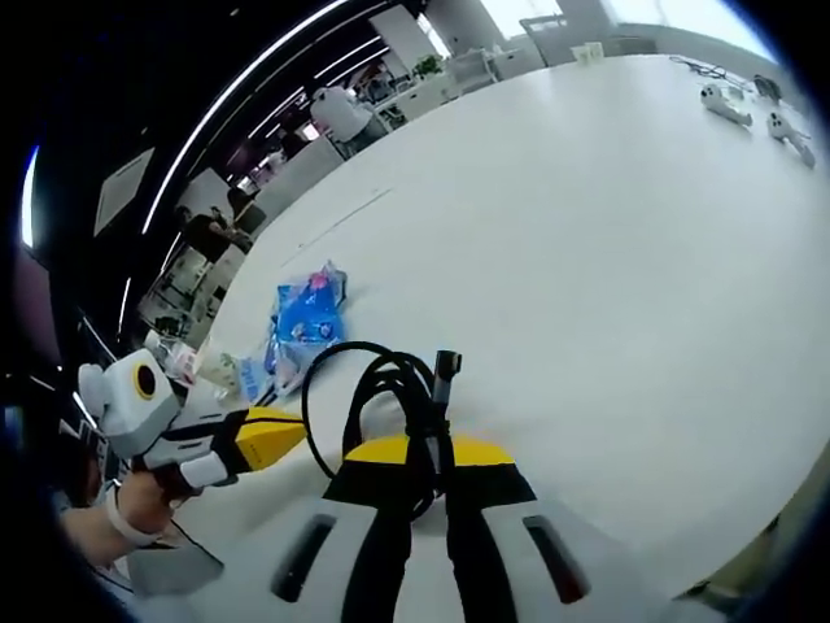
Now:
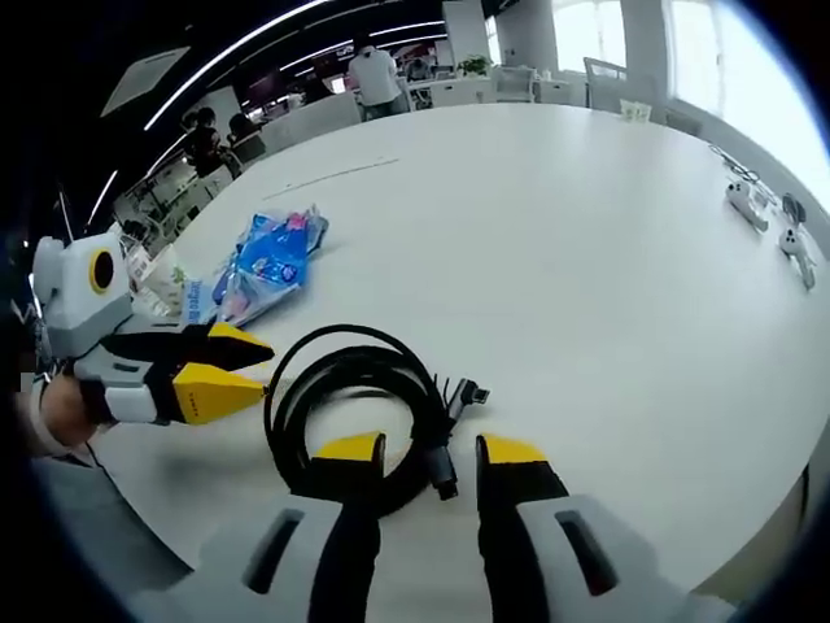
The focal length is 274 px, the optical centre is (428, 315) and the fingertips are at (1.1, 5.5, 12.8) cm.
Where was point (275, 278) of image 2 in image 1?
[315, 338]
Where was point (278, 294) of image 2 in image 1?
[323, 351]
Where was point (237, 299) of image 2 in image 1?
[288, 365]
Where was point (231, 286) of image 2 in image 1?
[279, 355]
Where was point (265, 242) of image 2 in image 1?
[295, 307]
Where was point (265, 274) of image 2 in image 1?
[305, 337]
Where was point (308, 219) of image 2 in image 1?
[327, 276]
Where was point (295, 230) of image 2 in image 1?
[319, 289]
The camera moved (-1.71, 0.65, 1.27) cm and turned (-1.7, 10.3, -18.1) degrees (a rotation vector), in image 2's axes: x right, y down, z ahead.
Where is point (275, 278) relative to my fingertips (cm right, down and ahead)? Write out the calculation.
In image 1: (315, 338)
Lens distortion: too large to triangulate
Estimated depth ~ 21.8 cm
Right of the camera ~ -13.7 cm
Down from the camera ~ -3.4 cm
Offset = (right, down, depth) - fingertips = (-13.7, -3.4, 21.8) - (1.1, 5.5, 12.8) = (-14.8, -8.9, 9.0) cm
Between the fingers? no
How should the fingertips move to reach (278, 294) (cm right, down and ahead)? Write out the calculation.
In image 1: (323, 351)
Lens distortion: too large to triangulate
Estimated depth ~ 21.0 cm
Right of the camera ~ -12.8 cm
Down from the camera ~ -1.9 cm
Offset = (right, down, depth) - fingertips = (-12.8, -1.9, 21.0) - (1.1, 5.5, 12.8) = (-13.9, -7.4, 8.2) cm
Between the fingers? no
